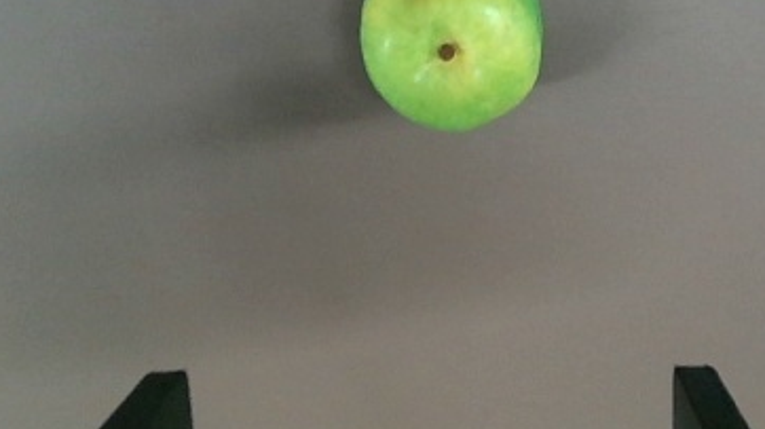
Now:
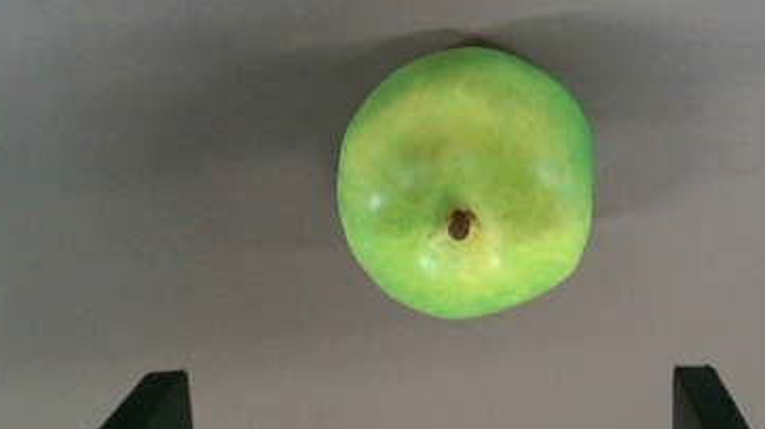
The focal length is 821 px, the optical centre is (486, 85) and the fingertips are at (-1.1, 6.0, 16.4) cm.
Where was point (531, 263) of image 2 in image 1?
[498, 74]
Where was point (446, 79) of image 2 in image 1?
out of view
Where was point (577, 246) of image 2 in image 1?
[532, 63]
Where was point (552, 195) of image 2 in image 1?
[508, 22]
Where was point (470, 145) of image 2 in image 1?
out of view
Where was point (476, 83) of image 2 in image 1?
out of view
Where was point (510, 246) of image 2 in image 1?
[482, 61]
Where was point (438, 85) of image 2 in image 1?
out of view
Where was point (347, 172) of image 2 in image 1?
[367, 20]
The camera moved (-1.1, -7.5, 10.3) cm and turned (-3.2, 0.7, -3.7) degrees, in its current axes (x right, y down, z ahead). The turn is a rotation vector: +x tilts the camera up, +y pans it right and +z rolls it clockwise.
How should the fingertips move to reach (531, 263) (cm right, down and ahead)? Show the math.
Match in image 1: (498, 74)
Lens distortion: small
Corrected for the turn = (498, 74) rotated by (3.2, -0.7, 3.7) degrees = (490, 29)
Shift in y = 29 − 263 = -234 px
Pixels from centre = 29 − 85 = -56 px
Depth = (focal length × move down − pixels from centre × move ahead) / shift = (821 × (-7.5) − (-56) × 10.3) / (-234) = (-6157.5 − (-576.8)) / (-234) = -5580.7 / (-234) = 23.8 cm
Right of the camera = (x − centre x) × depth / focal length = (531 − 486) × 23.8 / 821 = 1.3 cm
Down from the camera = (y − centre y) × depth / focal length = (263 − 85) × 23.8 / 821 = 5.2 cm
From the fingertips = (right, down, depth) − fingertips = (1.3, 5.2, 23.8) − (-1.1, 6.0, 16.4) = (2.4, -0.8, 7.4) cm
Between the fingers? no
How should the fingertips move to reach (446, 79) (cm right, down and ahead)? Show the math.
Match in image 1: out of view, so can't triangulate
Estimated depth ≈ 23.7 cm
Right of the camera = (x − centre x) × depth / focal length = (446 − 486) × 23.7 / 821 = -1.2 cm
Down from the camera = (y − centre y) × depth / focal length = (79 − 85) × 23.7 / 821 = -0.2 cm
From the fingertips = (right, down, depth) − fingertips = (-1.2, -0.2, 23.7) − (-1.1, 6.0, 16.4) = (-0.1, -6.2, 7.3) cm
Between the fingers? no
